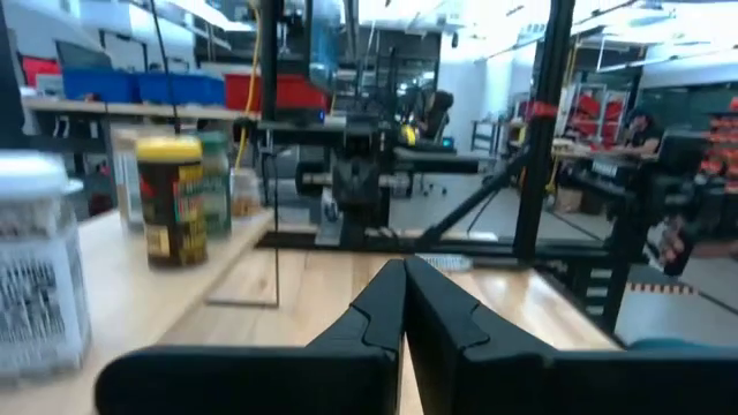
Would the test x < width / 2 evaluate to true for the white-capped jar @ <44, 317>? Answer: yes
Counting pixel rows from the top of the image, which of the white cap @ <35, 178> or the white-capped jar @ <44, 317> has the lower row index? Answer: the white cap
